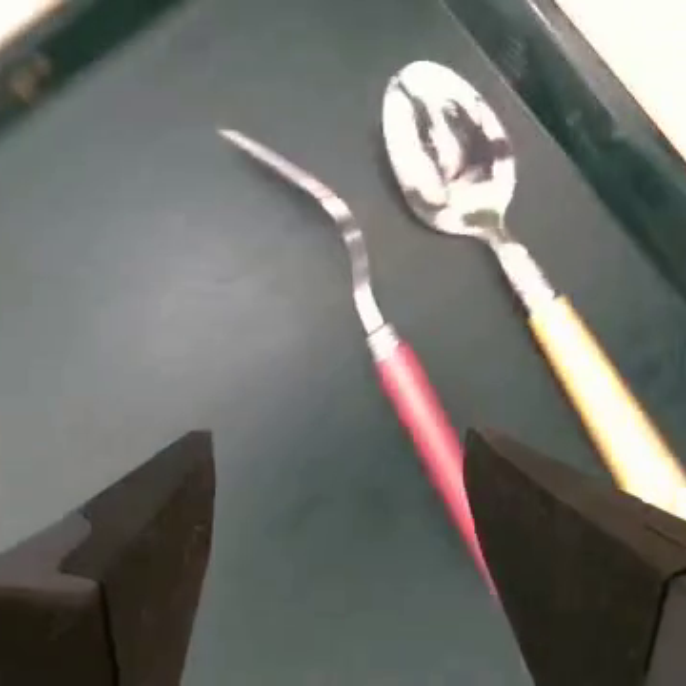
Which side of the orange-handled spoon at pixel x=504, y=248, right or left in the camera view, faces away from the red-handled fork at pixel x=382, y=353?
=> right
If you scatter-plot the objects' pixel coordinates on matplotlib's default y-up axes without inverting them, which of the orange-handled spoon at pixel x=504, y=248 or the red-handled fork at pixel x=382, y=353 is plotted higher?
=> the red-handled fork
If you faced the camera, which of your ears, right or left, would be farther from the orange-handled spoon at pixel x=504, y=248?
=> right
